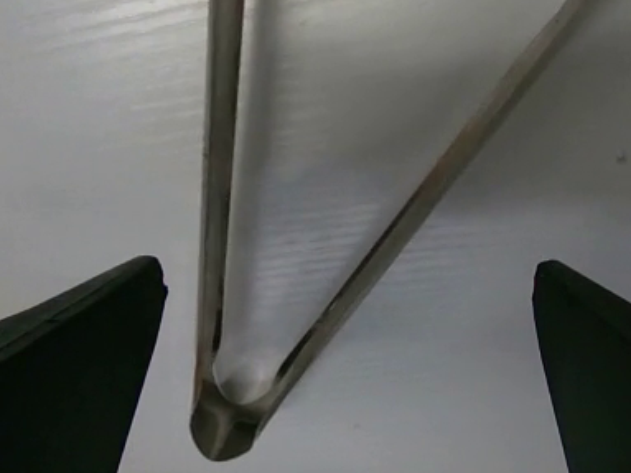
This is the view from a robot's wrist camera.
Measure the spot at pixel 560,238 to the spot at pixel 585,356, straight line.
1) 3.3 cm 2) 1.7 cm 3) 12.1 cm 4) 6.3 cm
4
Please compute the straight-line distance between the spot at pixel 554,309 and the spot at pixel 369,304.
1) 20.7 cm 2) 11.8 cm 3) 6.7 cm 4) 36.3 cm
3
What depth does the camera see the spot at pixel 554,309 at?
1) 24.9 cm 2) 13.1 cm
2
Depth estimate for the spot at pixel 157,312, please.
1) 41.2 cm 2) 25.1 cm 3) 15.2 cm
3
Range to the spot at pixel 585,356?
1) 42.9 cm 2) 21.9 cm 3) 11.2 cm 4) 84.1 cm
3
